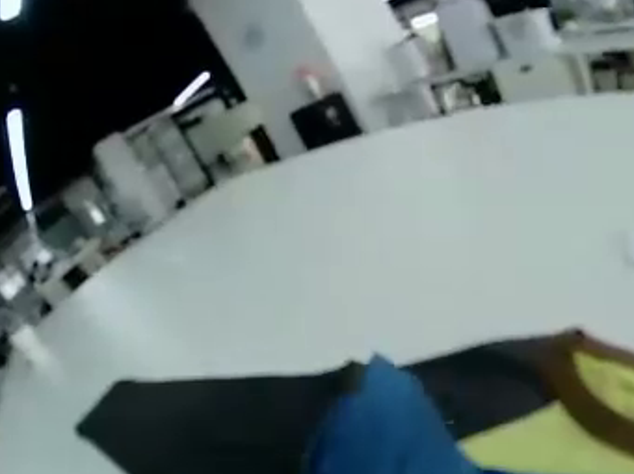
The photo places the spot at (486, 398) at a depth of 18 centimeters.
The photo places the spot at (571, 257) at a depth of 26 centimeters.
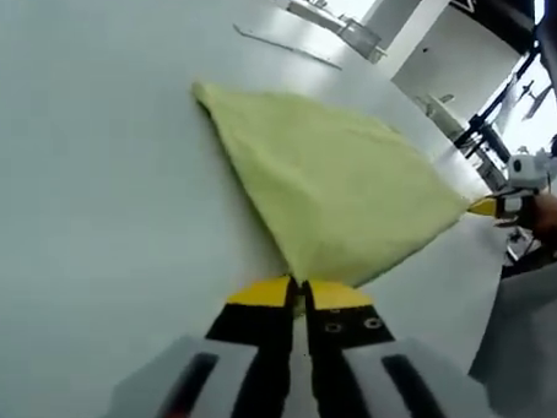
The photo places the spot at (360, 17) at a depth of 434 centimeters.
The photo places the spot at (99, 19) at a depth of 21 centimeters.
